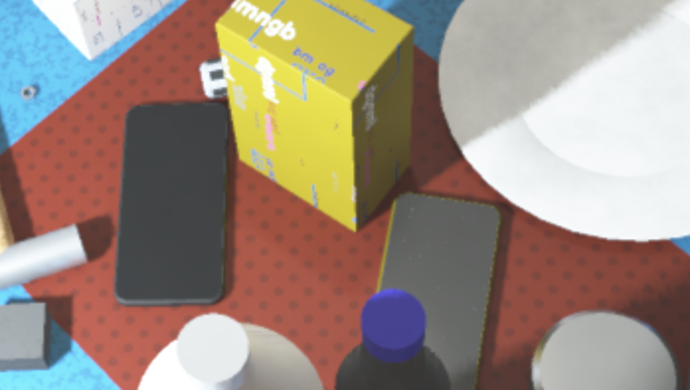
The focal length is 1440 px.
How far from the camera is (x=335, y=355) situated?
91.8 cm

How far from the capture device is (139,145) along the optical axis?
3.223ft

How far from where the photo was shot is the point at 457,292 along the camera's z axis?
3.042ft

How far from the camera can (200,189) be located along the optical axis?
965 millimetres

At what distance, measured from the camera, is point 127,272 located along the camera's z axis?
0.938 meters

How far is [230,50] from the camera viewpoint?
0.856m
